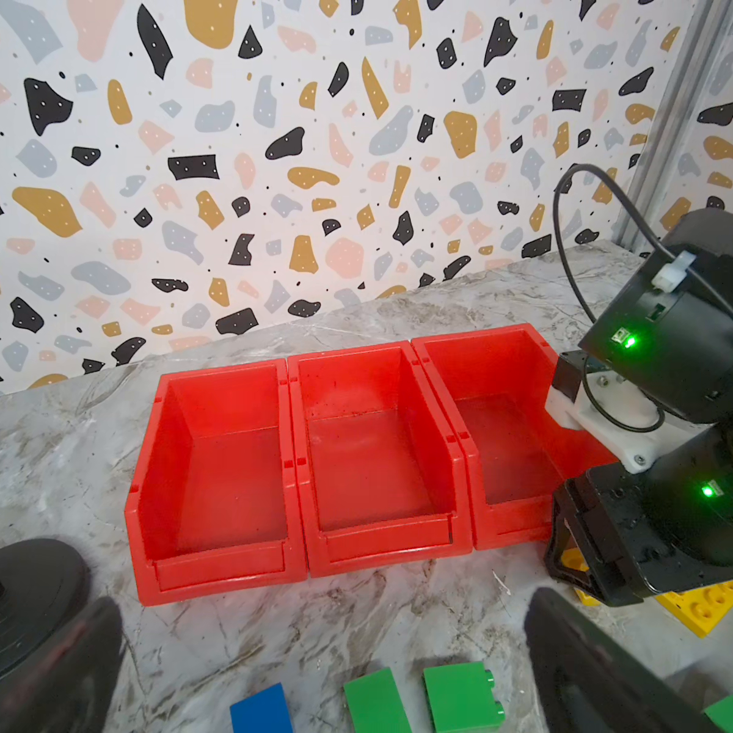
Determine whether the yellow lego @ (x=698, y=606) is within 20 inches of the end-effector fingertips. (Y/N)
Y
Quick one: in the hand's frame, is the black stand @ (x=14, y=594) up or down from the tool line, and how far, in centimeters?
It's 17.2 centimeters down in the gripper's frame.
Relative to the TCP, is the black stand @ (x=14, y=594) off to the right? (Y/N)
N
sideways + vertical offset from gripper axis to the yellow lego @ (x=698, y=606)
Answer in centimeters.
The gripper should go 25.6 centimeters right and 15.8 centimeters down.
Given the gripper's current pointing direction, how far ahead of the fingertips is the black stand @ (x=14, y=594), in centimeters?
It's 14.6 centimeters.
